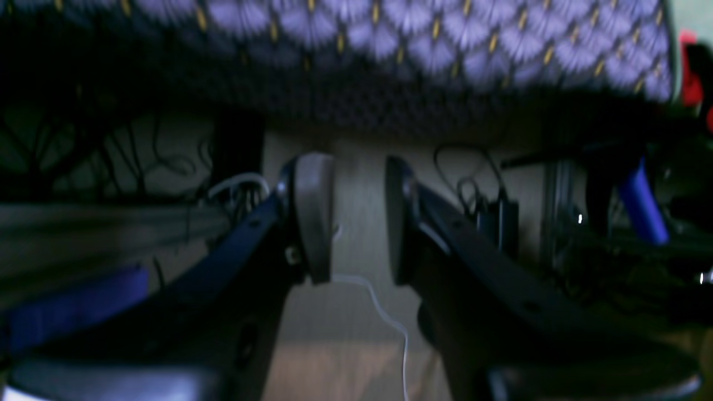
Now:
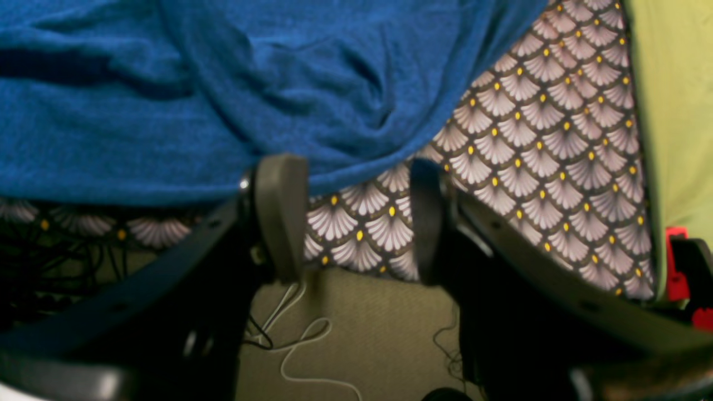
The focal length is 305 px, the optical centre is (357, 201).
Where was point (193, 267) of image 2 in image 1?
on the gripper
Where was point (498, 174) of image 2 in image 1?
out of view
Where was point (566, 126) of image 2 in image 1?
out of view
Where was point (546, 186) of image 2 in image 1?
out of view
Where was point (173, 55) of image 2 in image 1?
out of view
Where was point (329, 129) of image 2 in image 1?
out of view
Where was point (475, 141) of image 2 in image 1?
out of view
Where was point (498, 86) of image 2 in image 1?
out of view
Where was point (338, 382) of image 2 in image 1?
[350, 276]
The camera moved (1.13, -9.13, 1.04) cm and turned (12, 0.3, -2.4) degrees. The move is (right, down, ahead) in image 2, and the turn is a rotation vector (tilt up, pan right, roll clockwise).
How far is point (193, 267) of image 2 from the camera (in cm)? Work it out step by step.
Same point in image 1: it moves with the camera, so can't triangulate
Depth by eye ≈ 6.5 cm
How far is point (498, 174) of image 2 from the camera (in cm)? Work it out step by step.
Same point in image 1: out of view, so can't triangulate
Depth by eye ≈ 22.7 cm
